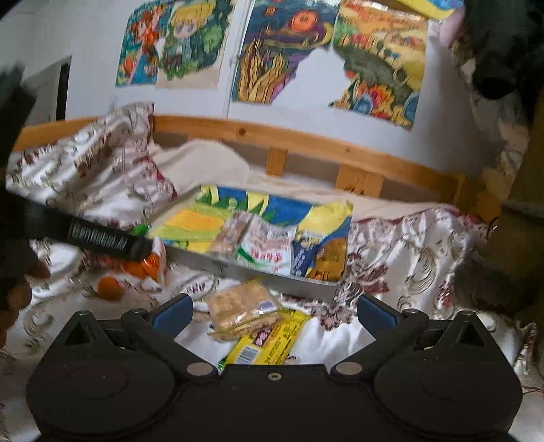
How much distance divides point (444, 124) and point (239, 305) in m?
0.686

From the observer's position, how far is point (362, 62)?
0.541 metres

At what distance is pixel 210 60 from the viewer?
0.640m

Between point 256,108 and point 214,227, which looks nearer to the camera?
point 214,227

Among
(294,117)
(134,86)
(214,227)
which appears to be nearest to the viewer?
(214,227)

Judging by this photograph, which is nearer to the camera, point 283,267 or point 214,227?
point 283,267

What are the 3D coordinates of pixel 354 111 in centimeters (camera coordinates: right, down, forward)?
(21.4, -33.4, 60.7)

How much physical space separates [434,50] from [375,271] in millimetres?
642

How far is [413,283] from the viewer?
35.3 centimetres

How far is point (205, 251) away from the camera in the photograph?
1.258ft

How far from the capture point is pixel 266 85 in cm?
64.0

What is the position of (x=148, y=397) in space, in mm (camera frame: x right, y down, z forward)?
(-27, 34, 41)

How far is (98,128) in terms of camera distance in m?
0.503

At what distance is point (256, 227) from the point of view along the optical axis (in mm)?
459

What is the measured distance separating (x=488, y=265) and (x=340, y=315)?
0.672 ft

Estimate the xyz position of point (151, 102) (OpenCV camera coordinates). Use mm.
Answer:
(-401, -431, 674)

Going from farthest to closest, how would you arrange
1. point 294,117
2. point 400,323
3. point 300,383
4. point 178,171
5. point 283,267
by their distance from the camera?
point 294,117, point 178,171, point 283,267, point 400,323, point 300,383

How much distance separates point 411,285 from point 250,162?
0.516 meters

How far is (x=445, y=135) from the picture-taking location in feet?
1.800

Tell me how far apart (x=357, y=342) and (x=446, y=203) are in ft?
1.685

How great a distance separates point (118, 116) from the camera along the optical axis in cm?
53.3

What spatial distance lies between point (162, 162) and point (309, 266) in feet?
1.480

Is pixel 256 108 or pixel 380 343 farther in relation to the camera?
pixel 256 108
